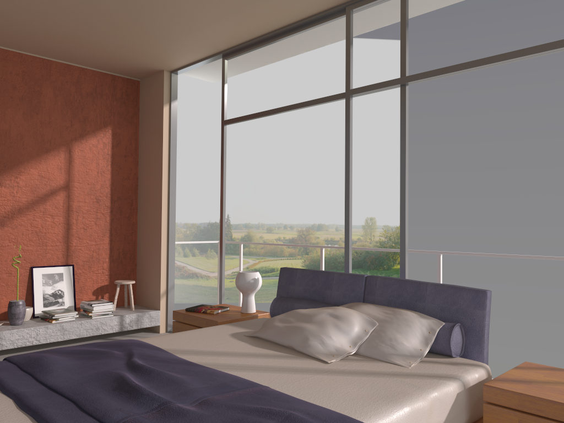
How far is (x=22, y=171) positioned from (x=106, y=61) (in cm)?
155

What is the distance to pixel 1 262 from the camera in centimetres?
514

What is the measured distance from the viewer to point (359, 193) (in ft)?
76.7

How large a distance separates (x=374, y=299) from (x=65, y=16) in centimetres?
365

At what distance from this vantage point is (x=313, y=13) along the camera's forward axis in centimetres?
429

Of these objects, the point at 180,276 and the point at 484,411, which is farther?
the point at 180,276

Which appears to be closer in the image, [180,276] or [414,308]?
[414,308]

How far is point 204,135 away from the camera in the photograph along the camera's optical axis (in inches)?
896

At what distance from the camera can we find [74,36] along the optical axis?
4866 mm

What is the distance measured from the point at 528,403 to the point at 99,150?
206 inches

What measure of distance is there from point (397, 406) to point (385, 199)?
2202 cm

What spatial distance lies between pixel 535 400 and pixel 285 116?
71.2ft

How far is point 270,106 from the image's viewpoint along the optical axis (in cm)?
2309

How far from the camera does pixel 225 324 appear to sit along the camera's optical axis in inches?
141

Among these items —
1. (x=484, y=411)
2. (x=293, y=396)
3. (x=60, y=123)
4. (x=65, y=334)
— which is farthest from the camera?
(x=60, y=123)

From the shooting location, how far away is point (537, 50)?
3.01m

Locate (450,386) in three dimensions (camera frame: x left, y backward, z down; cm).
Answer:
(-78, -228, 82)

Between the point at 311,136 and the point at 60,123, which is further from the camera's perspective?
the point at 311,136

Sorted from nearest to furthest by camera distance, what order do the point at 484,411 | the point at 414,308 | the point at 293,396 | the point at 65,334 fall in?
the point at 293,396 → the point at 484,411 → the point at 414,308 → the point at 65,334

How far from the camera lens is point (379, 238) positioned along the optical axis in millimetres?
23422

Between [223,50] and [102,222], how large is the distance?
251cm

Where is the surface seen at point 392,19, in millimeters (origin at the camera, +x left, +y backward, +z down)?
(-997, -4387, -1729)

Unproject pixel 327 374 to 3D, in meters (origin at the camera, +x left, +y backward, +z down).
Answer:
(-0.22, -2.39, 0.80)
